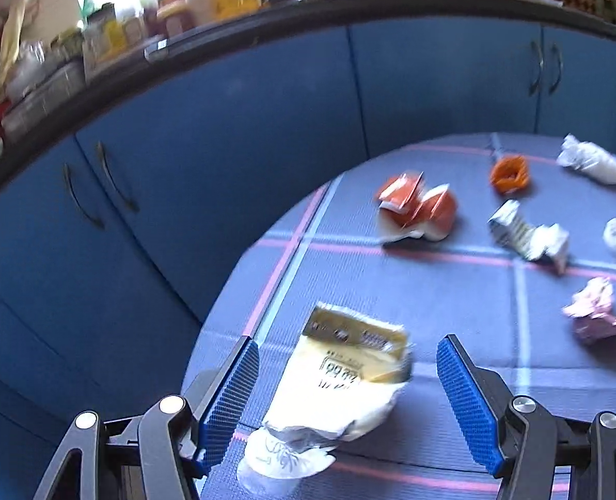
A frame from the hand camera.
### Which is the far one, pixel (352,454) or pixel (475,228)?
pixel (475,228)

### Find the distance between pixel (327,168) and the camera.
0.450 meters

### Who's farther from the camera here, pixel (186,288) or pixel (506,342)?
pixel (186,288)

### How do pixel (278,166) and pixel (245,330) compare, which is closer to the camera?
pixel (245,330)

